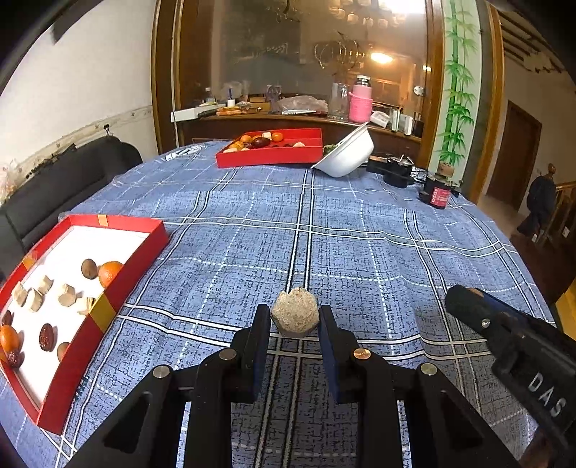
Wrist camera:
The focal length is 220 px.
Is the blue checked tablecloth seen at [359, 234] at a shallower depth than the tilted white bowl seen at [347, 153]? Return a boolean. -> True
The blue checked tablecloth seen at [359, 234] to the tilted white bowl seen at [347, 153], how far? (in mm) No need to be exact. -> 167 millimeters.
Determine whether the point at [169, 278] is positioned farther from the camera than the point at [110, 302]. Return a boolean. -> True
Give me the difference in range between the point at [129, 109] and the point at [300, 443], the first being farther. (in mm) No need to be exact. -> 854 millimeters.
Distance between the point at [169, 278] and the point at [300, 443] please
(in mm) No need to be exact. -> 180 millimeters.
What's the z-distance of the point at [189, 127] from the camera? (in mm) No need to be exact. -> 937 millimeters.
Okay, the point at [346, 184] versus the point at [319, 91]: which one's closer to the camera? -> The point at [346, 184].
how far between the point at [346, 184] and the point at [129, 109]
(in mm) No need to be exact. -> 1560 millimeters.
